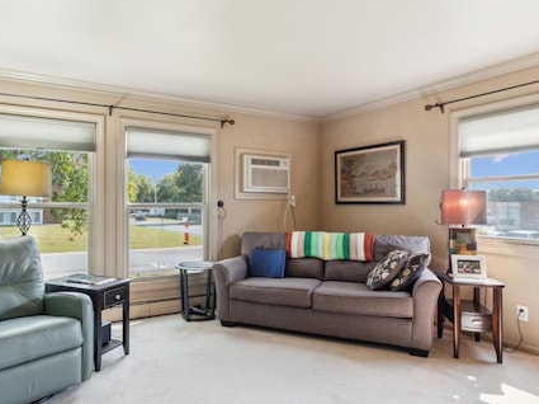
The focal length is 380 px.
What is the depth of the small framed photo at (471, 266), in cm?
310.5
